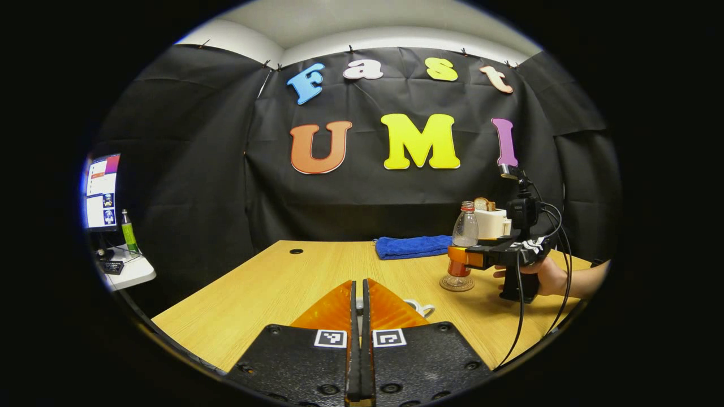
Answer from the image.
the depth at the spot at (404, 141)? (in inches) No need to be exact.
30 inches.

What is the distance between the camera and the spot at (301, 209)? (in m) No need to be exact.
0.82 metres.

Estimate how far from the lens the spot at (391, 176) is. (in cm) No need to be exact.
77 centimetres.

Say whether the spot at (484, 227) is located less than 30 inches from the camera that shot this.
Yes.

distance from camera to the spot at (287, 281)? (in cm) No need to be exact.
40 centimetres.

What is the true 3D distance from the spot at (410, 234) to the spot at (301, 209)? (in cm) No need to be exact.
52 centimetres.

